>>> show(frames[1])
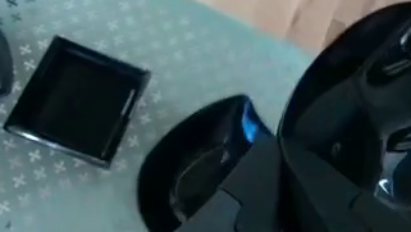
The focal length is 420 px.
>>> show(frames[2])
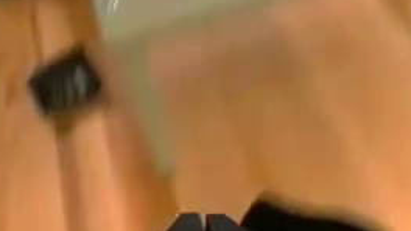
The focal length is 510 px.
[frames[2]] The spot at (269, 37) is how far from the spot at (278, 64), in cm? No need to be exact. roughly 3 cm
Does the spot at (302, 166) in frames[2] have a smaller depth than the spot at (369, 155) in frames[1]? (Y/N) N
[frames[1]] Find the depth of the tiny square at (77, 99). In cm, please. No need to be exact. roughly 25 cm
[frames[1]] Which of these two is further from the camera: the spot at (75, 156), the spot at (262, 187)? the spot at (75, 156)
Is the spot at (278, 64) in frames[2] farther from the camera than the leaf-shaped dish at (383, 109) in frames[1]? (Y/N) Y
